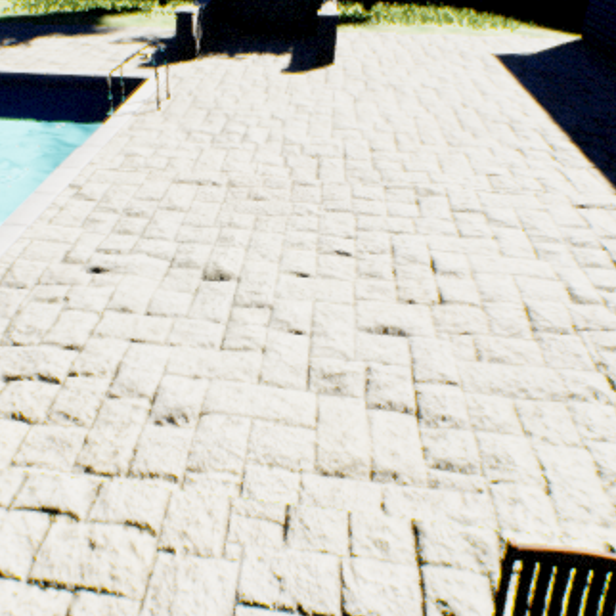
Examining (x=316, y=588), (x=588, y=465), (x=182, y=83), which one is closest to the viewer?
(x=316, y=588)

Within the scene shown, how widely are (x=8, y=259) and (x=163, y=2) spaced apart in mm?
15571

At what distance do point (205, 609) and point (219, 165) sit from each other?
20.1ft

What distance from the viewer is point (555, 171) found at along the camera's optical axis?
28.5 feet

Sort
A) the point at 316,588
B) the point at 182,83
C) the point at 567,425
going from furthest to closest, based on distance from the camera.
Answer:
1. the point at 182,83
2. the point at 567,425
3. the point at 316,588

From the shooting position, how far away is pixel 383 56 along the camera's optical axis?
13.9 m

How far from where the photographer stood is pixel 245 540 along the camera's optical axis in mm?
3784

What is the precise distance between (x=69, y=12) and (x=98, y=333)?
1661 centimetres

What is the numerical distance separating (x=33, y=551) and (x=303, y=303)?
306 centimetres

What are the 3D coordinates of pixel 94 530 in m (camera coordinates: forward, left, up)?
(3.73, 1.31, -1.33)

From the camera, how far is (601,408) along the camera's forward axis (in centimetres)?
494

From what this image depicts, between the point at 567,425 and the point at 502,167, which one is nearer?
the point at 567,425

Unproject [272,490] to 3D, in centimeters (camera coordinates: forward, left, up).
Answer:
(408, 26, -115)

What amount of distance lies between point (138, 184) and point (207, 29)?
850 centimetres

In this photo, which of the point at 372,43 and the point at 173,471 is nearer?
the point at 173,471

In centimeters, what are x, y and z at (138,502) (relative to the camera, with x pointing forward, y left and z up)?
(392, 109, -121)

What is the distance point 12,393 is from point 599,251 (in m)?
5.98

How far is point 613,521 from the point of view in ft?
13.6

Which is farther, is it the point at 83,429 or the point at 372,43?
the point at 372,43

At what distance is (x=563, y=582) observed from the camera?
2681 millimetres

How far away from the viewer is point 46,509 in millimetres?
3809

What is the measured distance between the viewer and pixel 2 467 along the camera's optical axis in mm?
4018

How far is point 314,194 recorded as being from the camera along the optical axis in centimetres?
771
